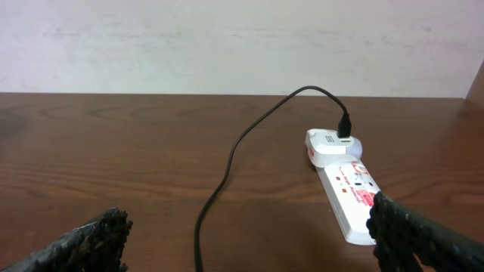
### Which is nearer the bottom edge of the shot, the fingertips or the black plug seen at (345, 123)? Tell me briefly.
The fingertips are nearer the bottom of the shot than the black plug seen at (345, 123).

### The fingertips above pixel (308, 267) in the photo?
Yes.

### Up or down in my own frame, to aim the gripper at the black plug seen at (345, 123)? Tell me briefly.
You'd move down.

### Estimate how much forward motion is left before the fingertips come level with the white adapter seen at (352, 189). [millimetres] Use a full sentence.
Looking down the gripper's axis, the fingertips are behind the white adapter seen at (352, 189) by 180 millimetres.

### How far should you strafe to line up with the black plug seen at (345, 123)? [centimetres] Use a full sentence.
Seen from the wrist camera, the black plug seen at (345, 123) is offset from the fingertips by 14.5 centimetres right.

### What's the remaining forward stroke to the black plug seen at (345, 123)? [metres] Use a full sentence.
In the gripper's forward direction, the gap from the tips to the black plug seen at (345, 123) measures 0.245 metres.

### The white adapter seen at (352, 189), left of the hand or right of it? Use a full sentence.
The white adapter seen at (352, 189) lies to the gripper's right.

